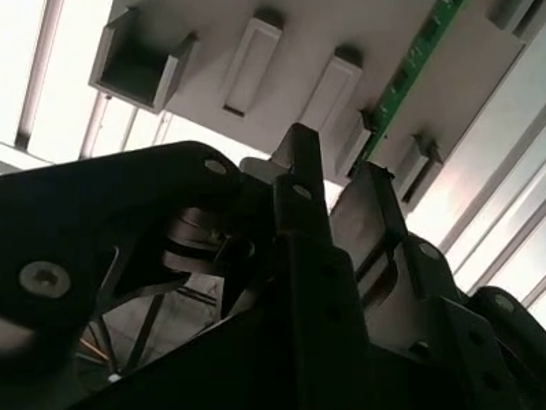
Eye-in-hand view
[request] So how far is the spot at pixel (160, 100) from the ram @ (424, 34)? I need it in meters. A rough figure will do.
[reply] 0.14 m
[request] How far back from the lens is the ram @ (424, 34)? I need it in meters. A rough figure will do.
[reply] 0.27 m
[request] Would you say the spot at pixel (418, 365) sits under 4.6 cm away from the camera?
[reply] no
